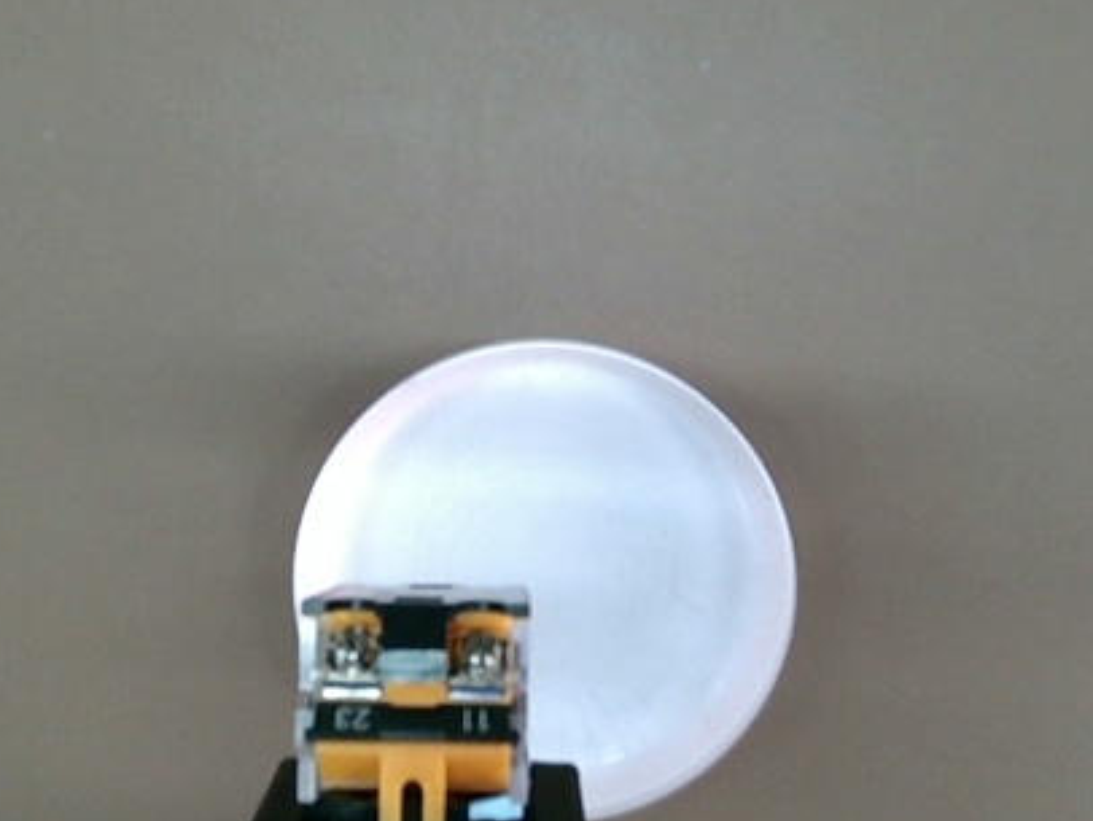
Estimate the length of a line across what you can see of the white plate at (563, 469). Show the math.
Physical size ≈ 18.1 cm
Opposite edges: (375, 406), (766, 693)
Apparent size = √((766 − 375)² + (693 − 406)²) = 485 px
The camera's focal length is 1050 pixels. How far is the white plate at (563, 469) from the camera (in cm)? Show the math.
Depth = focal length × physical size / apparent size = 1050 × 18.1 / 485 = 39.2 cm
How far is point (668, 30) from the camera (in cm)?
36.9
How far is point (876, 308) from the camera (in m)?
0.38
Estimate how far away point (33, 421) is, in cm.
40.4
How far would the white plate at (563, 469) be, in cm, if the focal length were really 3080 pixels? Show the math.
Depth = focal length × physical size / apparent size = 3080 × 18.1 / 485 = 114.9 cm
